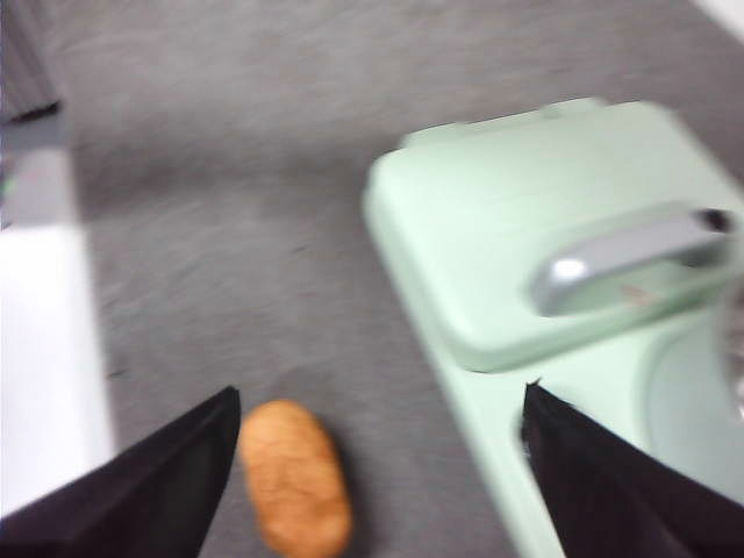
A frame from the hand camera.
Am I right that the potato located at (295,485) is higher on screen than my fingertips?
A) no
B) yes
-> A
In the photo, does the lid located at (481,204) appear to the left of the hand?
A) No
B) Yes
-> A
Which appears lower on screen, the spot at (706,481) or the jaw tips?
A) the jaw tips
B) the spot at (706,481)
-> B
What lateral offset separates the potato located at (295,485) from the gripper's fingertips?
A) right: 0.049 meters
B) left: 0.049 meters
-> B
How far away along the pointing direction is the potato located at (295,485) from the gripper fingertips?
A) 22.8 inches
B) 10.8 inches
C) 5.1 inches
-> C
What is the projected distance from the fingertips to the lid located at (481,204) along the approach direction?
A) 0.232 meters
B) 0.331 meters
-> A
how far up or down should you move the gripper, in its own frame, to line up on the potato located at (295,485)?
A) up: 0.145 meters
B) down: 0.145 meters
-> B
